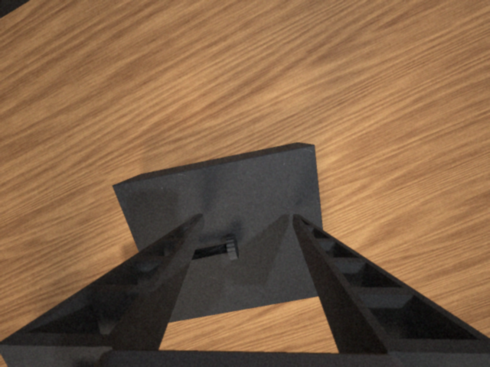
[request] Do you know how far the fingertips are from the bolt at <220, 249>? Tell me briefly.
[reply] The gap between the jaw tips and the bolt at <220, 249> is about 3.3 centimetres.
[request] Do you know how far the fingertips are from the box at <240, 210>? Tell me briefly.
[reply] The gap between the jaw tips and the box at <240, 210> is about 1.2 centimetres.
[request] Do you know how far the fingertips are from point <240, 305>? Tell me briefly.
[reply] The gap between the jaw tips and point <240, 305> is about 9.5 centimetres.
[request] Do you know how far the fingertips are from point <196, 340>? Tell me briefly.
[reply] The gap between the jaw tips and point <196, 340> is about 22.0 centimetres.
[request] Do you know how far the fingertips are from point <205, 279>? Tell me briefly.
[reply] The gap between the jaw tips and point <205, 279> is about 7.5 centimetres.
